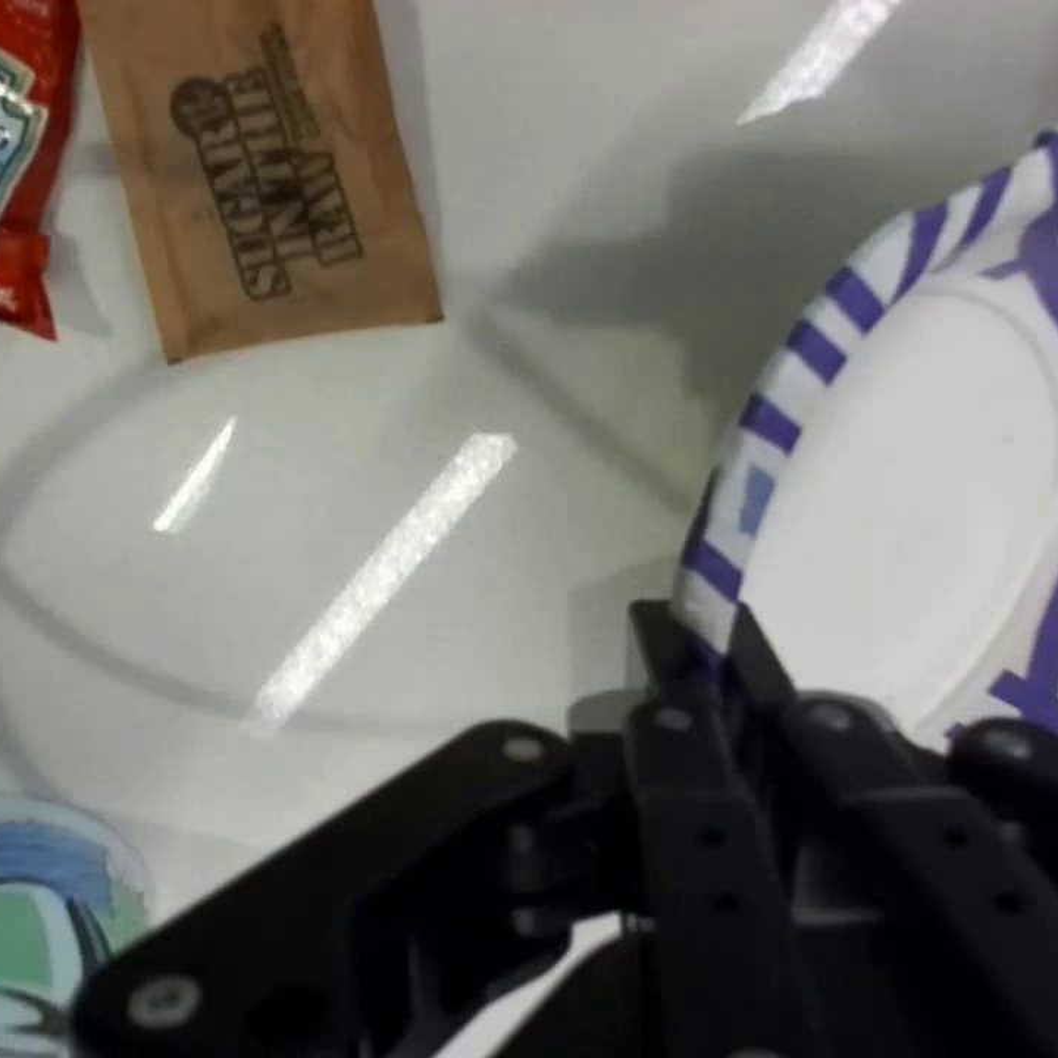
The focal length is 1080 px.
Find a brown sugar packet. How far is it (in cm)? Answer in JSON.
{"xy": [244, 90], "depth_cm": 17.3}
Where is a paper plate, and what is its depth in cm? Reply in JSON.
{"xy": [1008, 479], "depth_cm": 22.9}
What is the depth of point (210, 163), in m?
0.179
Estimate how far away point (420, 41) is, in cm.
18.1
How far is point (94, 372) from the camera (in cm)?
19.9
